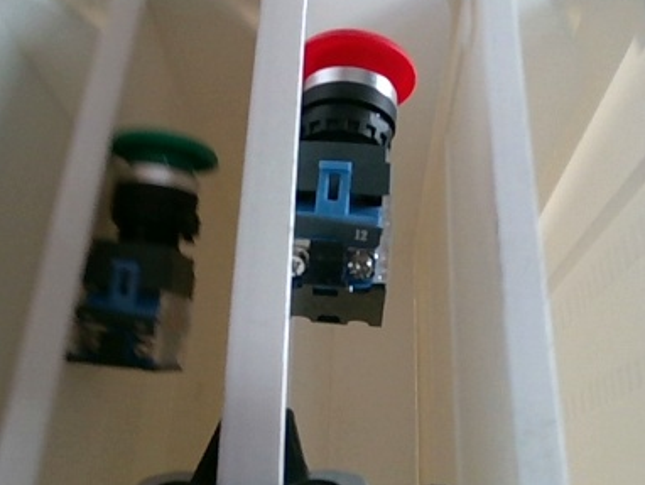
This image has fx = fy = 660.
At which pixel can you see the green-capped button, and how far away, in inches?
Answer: (140, 250), 8 in
